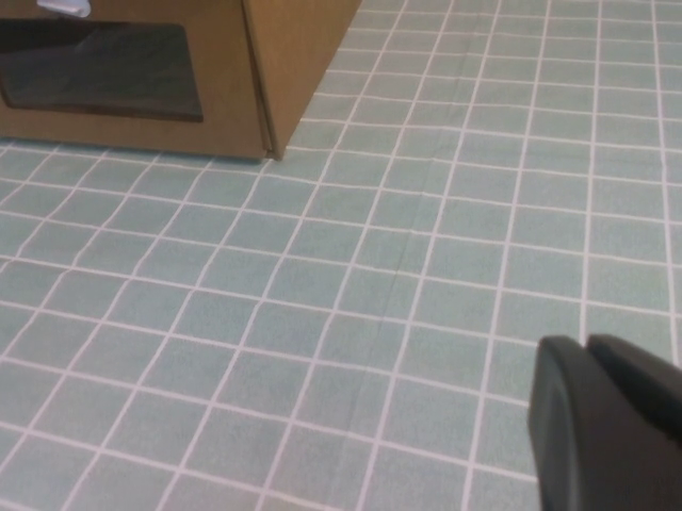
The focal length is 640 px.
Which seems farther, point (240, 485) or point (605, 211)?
point (605, 211)

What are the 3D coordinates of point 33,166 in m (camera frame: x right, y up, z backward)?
(-0.260, 0.084, -0.564)

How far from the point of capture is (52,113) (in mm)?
550

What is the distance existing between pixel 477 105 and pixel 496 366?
0.287m

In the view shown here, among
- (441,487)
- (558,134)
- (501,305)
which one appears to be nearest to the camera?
(441,487)

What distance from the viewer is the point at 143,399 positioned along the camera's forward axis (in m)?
0.385

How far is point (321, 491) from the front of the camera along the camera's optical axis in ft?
1.094

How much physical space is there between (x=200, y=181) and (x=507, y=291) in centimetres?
26.6

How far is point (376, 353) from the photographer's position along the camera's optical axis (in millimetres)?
392

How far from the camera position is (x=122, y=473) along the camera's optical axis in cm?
35.2

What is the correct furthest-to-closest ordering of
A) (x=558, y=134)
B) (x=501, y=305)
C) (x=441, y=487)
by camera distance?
(x=558, y=134)
(x=501, y=305)
(x=441, y=487)

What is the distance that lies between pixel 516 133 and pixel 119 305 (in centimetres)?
34.4

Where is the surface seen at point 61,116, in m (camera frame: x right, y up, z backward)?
(-0.230, 0.125, -0.550)

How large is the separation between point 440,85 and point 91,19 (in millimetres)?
309

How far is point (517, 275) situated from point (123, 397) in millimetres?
261

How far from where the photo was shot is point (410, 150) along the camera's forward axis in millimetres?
541

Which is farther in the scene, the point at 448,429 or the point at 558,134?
the point at 558,134

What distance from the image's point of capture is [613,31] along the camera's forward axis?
64.5 centimetres

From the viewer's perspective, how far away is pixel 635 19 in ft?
2.159

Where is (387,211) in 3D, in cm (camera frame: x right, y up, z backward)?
(4.1, 4.0, -48.8)

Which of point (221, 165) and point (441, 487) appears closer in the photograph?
point (441, 487)

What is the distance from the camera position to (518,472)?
33.1cm

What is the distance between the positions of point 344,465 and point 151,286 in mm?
195
